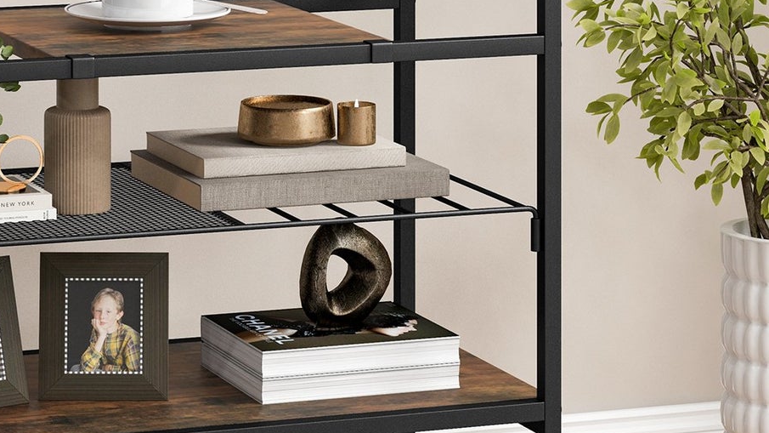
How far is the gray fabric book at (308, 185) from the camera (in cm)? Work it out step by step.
Endpoints: (134, 177), (449, 181)
True span: about 34.7 cm
Span in the image = sqrt((449 - 134)^2 + (181 - 177)^2) = 315 px
Focal length: about 3680 px
Distance = focal length * true span / span in the image = 3680 * 34.7 / 315 = 405.4 cm
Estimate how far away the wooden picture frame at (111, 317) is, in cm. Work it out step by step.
Endpoints: (103, 252), (103, 400)
True span: about 17.0 cm
Span in the image = 400 - 252 = 148 px
Distance = focal length * true span / span in the image = 3680 * 17.0 / 148 = 422.7 cm
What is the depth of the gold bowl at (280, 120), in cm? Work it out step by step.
Endpoints: (238, 120), (335, 121)
True span: about 10.9 cm
Span in the image = sqrt((335 - 238)^2 + (121 - 120)^2) = 97 px
Distance = focal length * true span / span in the image = 3680 * 10.9 / 97 = 413.5 cm
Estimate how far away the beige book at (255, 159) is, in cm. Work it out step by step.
Endpoints: (150, 153), (406, 153)
True span: about 28.6 cm
Span in the image = 406 - 150 = 256 px
Distance = focal length * true span / span in the image = 3680 * 28.6 / 256 = 411.1 cm
